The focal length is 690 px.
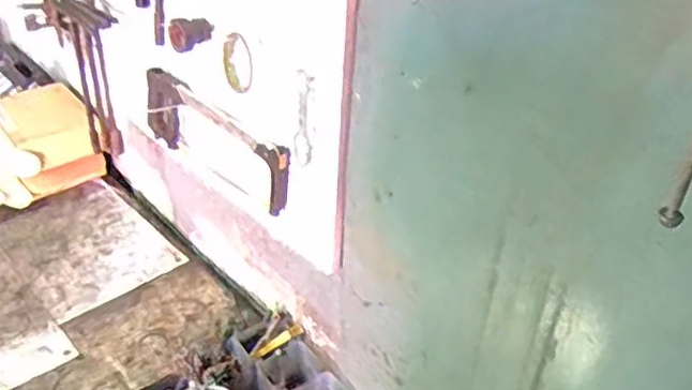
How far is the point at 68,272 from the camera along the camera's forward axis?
1.432 metres

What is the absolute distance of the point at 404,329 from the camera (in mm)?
1070

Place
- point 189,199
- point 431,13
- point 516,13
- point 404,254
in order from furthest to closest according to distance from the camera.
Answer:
point 189,199 → point 404,254 → point 431,13 → point 516,13

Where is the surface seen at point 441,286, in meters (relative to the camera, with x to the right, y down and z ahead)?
(0.133, 0.127, 0.963)

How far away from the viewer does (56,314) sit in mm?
1355

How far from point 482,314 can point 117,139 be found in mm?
927

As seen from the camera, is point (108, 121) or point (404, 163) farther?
point (108, 121)

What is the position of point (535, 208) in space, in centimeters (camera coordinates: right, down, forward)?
(19.9, 1.4, 73.2)

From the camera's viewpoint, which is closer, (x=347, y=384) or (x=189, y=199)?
(x=347, y=384)

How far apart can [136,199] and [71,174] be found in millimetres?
162

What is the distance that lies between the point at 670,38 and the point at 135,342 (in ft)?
3.573

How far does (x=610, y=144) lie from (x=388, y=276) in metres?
0.469

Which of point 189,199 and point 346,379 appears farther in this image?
point 189,199

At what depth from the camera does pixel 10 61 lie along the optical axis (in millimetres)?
1981

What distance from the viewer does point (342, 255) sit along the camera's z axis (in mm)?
1109

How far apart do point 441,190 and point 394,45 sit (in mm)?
186

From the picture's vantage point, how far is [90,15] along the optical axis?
1270 millimetres

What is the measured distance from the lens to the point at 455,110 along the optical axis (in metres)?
0.789

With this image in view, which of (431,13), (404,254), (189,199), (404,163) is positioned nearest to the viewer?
(431,13)

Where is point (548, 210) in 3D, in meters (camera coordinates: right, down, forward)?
(0.210, 0.016, 0.719)

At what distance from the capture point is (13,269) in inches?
56.11

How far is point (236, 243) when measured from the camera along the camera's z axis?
142.1 cm

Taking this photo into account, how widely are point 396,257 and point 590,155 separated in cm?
39.6
